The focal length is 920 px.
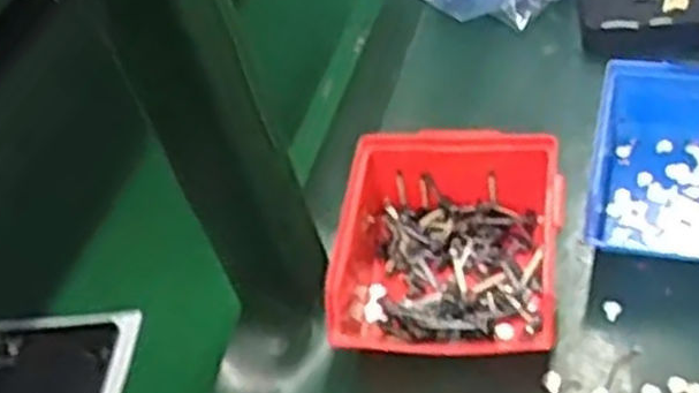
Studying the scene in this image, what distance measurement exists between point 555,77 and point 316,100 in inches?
7.40

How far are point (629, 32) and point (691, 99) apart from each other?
0.11 metres

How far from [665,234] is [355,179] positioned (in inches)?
7.58

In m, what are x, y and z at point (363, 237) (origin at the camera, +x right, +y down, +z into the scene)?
(0.010, 0.026, 0.581)

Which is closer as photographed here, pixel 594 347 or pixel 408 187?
pixel 594 347

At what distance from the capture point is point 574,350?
1.673ft

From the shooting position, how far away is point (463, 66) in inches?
27.61

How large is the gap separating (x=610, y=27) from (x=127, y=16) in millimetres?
392

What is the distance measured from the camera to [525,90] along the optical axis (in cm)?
66.6

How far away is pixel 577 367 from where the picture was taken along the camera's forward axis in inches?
19.69

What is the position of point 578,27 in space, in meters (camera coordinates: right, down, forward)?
(0.181, -0.135, 0.706)

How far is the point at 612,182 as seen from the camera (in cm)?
58.1

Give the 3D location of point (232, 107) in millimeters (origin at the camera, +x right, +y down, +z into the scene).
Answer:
(-54, -42, 447)

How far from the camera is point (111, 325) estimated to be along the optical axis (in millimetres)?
593

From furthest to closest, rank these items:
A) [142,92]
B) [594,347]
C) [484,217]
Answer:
1. [484,217]
2. [594,347]
3. [142,92]

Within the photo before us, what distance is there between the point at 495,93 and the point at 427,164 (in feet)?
0.43

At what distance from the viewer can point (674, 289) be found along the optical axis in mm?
518

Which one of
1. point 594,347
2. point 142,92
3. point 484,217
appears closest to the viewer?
point 142,92

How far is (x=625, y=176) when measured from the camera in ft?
1.90

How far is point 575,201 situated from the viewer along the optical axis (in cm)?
56.2

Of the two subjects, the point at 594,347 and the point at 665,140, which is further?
the point at 665,140
